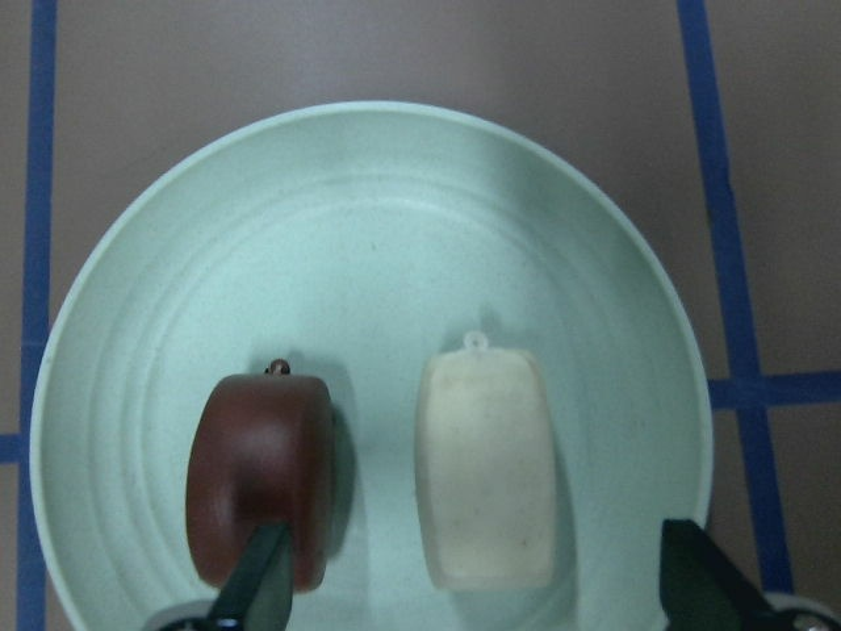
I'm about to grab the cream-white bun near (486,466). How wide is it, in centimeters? About 3.7 cm.
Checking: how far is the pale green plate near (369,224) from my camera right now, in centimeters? That's 20.8 cm.
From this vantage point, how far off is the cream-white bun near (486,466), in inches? 6.2 in from the camera.
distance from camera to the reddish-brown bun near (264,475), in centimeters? 16.3 cm or so.
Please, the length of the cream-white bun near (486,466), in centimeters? I'd put the cream-white bun near (486,466) at 7.9 cm.
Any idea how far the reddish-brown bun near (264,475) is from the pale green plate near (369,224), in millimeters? 90 mm
